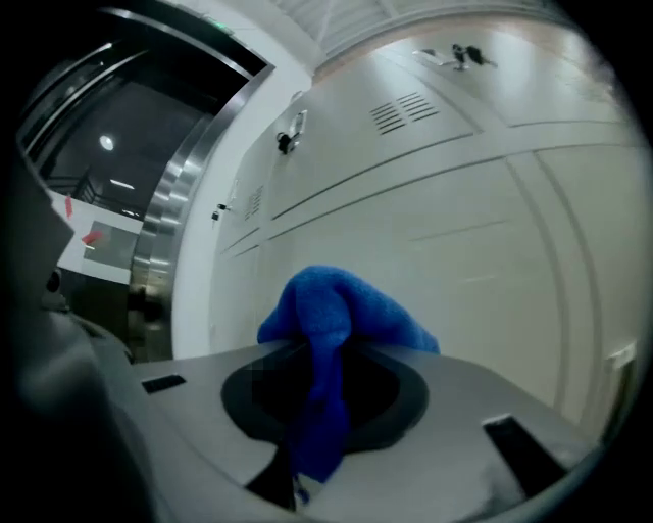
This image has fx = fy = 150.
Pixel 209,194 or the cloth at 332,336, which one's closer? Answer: Closer: the cloth at 332,336
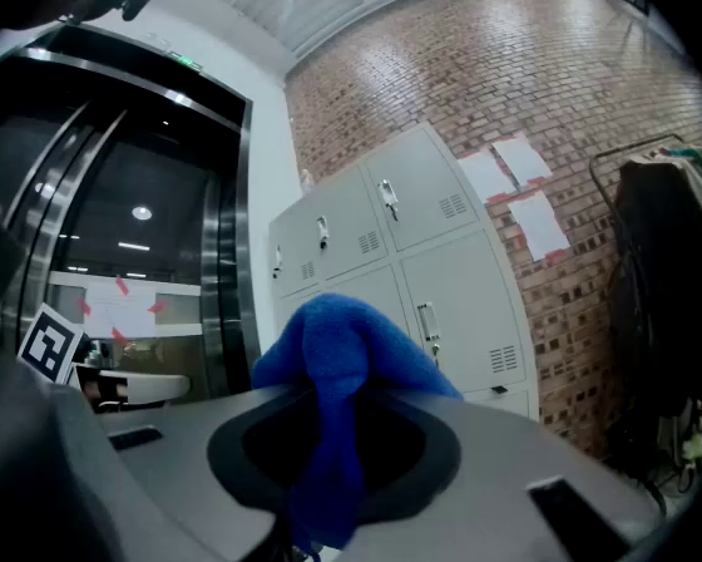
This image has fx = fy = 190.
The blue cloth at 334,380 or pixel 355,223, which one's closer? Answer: Closer: the blue cloth at 334,380
